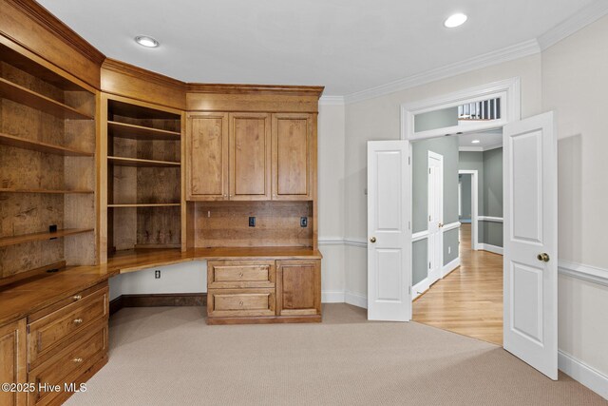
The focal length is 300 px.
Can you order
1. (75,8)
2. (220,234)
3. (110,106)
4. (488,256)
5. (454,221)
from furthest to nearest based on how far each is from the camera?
(488,256) → (454,221) → (220,234) → (110,106) → (75,8)

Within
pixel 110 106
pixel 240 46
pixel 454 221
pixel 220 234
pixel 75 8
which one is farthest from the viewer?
pixel 454 221

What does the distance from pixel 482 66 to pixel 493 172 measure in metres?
5.93

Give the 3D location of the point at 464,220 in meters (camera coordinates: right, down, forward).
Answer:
(6.67, 0.71, 12.56)

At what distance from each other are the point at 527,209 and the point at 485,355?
132 cm

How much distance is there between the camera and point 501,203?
7625mm

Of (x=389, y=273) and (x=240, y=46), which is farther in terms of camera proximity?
(x=389, y=273)

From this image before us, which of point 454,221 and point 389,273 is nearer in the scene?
point 389,273

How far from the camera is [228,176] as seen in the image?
11.5 ft

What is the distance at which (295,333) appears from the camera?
3.10m

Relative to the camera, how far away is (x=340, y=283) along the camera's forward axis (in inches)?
159

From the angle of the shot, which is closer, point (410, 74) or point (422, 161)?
point (410, 74)

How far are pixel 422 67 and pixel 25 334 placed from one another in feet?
12.5

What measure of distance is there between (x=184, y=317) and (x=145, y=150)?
6.72 ft

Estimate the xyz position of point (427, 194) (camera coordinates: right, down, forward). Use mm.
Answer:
(1913, -132, 4656)

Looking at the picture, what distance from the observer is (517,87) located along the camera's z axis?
2691 millimetres

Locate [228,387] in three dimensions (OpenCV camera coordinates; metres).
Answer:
(-0.56, 1.36, 2.22)

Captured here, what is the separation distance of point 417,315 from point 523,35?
2.98 metres

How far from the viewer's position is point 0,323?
1564 millimetres

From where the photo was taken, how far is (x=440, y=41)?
259 cm

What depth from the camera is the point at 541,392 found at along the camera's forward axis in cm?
215

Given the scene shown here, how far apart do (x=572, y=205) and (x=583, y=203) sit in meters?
0.08

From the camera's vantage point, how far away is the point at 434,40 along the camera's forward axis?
2576 mm
